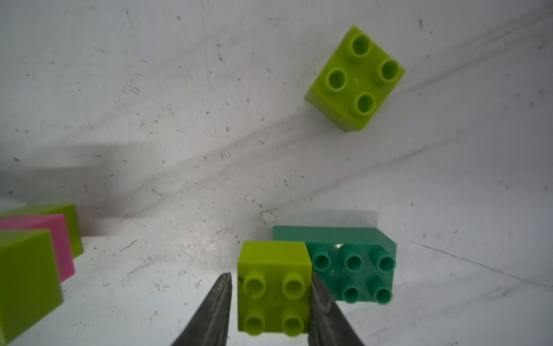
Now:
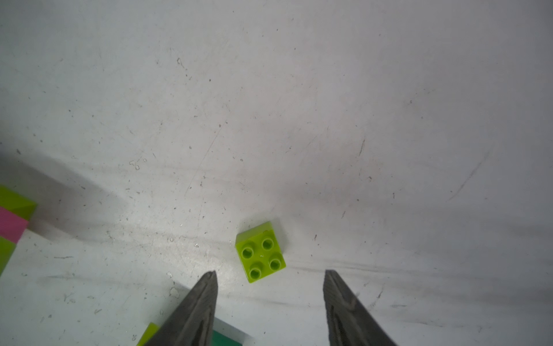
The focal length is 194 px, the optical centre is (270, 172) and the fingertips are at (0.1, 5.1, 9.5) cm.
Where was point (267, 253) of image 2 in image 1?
[368, 59]
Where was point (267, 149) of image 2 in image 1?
out of view
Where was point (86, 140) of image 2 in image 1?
[65, 97]
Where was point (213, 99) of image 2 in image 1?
out of view
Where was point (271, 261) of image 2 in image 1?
[381, 68]
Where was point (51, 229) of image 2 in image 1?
[98, 223]
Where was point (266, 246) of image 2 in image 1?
[361, 50]
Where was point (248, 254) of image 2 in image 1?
[339, 80]
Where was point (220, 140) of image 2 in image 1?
out of view
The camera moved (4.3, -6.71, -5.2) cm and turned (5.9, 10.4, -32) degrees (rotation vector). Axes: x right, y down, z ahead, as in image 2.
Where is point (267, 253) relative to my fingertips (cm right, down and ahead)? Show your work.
Match in image 1: (368, 59)
Lens distortion: small, but non-square pixels can throw off triangulation
Depth by eye ≈ 14.9 cm
Right of the camera ≈ -0.2 cm
Down from the camera ≈ 5.8 cm
From the fingertips = (right, down, depth) - fingertips = (-0.2, 5.8, 14.9) - (0.1, 5.1, 9.5) = (-0.3, 0.7, 5.4) cm
Between the fingers? no
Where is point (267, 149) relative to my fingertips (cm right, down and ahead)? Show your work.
Match in image 1: out of view, so can't triangulate
Depth by eye ≈ 16.5 cm
Right of the camera = (x - centre x) × depth / focal length = (267 - 270) × 16.5 / 194 = -0.3 cm
Down from the camera = (y - centre y) × depth / focal length = (149 - 172) × 16.5 / 194 = -2.0 cm
From the fingertips = (right, down, depth) - fingertips = (-0.3, -2.0, 16.5) - (0.1, 5.1, 9.5) = (-0.4, -7.1, 7.0) cm
Between the fingers? no
